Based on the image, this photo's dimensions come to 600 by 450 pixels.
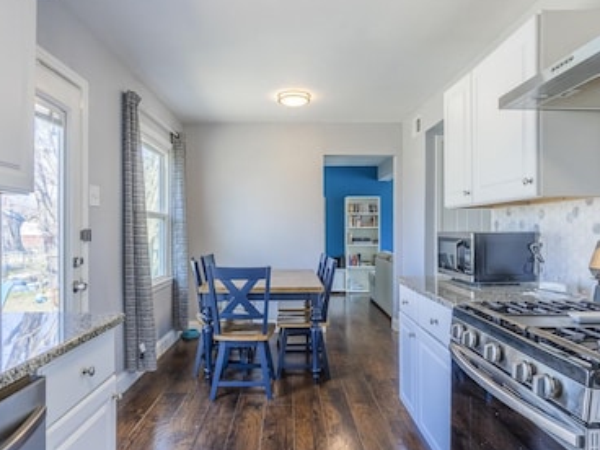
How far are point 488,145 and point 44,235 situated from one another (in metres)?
2.42

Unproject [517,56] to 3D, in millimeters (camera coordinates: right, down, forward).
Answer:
(946, -729, 1824)

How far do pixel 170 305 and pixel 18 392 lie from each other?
3646 millimetres

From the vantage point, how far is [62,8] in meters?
2.47

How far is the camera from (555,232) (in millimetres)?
2112

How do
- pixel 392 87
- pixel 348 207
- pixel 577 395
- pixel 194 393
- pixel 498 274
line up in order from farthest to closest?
pixel 348 207
pixel 392 87
pixel 194 393
pixel 498 274
pixel 577 395

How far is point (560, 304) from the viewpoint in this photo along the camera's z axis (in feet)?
5.21

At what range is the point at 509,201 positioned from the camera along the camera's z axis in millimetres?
2015

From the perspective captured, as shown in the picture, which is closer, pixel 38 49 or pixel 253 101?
pixel 38 49

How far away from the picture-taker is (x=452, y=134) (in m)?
2.54

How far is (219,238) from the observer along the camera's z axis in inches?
202

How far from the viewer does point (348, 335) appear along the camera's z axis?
476 centimetres

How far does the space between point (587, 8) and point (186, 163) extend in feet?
13.5

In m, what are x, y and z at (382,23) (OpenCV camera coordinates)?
(0.51, -1.24, 2.63)

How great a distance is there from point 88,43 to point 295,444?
9.03 feet

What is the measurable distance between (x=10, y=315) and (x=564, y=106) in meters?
2.26

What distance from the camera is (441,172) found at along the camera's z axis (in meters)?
4.29

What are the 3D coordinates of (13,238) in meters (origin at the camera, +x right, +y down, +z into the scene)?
(-1.38, 0.07, 2.11)

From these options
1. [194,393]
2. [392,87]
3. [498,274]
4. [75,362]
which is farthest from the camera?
[392,87]

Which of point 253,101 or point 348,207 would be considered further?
point 348,207

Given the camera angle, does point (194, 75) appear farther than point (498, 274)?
Yes

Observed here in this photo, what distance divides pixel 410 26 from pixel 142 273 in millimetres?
2589

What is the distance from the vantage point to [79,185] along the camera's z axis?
2642mm
